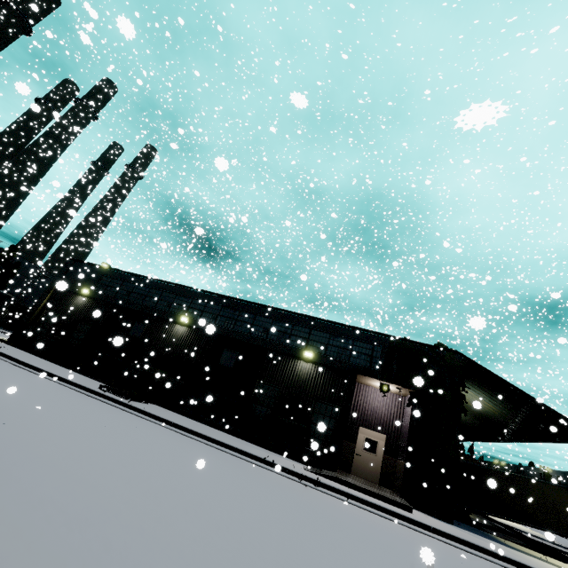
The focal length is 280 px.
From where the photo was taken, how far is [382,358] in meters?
16.4

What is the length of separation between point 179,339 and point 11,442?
1426cm

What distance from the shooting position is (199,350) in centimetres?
1861

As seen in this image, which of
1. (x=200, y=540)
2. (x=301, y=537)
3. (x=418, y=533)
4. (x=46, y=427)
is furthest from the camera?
(x=418, y=533)

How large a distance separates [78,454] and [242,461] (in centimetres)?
703

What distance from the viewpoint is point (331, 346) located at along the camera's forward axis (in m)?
17.4

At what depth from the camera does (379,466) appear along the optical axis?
15.8 meters

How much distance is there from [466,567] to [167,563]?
8896mm

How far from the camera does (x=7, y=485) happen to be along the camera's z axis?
3760 mm

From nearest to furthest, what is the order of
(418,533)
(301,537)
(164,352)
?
(301,537)
(418,533)
(164,352)

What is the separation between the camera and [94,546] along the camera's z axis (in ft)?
10.5

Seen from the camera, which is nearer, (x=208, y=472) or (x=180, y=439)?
(x=208, y=472)

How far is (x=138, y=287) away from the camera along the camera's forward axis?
22188mm

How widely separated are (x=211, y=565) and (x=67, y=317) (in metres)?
24.0

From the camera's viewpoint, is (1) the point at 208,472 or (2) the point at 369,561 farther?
(1) the point at 208,472

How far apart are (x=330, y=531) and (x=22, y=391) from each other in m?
10.4

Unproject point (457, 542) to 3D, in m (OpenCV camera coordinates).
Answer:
(6.13, 9.14, 10.03)

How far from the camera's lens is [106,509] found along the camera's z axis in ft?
13.3

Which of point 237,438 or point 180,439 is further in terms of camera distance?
point 237,438

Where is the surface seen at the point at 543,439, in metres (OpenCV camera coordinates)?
(14.94, 8.96, 16.34)

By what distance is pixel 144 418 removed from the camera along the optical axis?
1265 centimetres

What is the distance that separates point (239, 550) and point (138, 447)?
492cm

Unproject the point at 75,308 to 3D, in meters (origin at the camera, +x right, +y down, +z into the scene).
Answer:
(-16.16, 1.89, 22.05)
